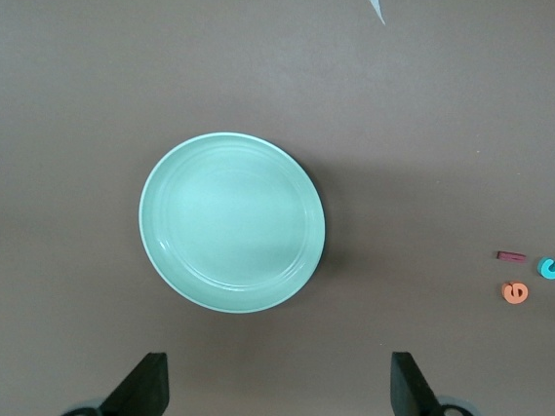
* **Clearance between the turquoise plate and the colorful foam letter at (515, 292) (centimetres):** 20.5
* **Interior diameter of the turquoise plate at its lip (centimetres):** 18.6
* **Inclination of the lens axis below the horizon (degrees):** 75
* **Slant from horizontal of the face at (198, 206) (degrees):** 2
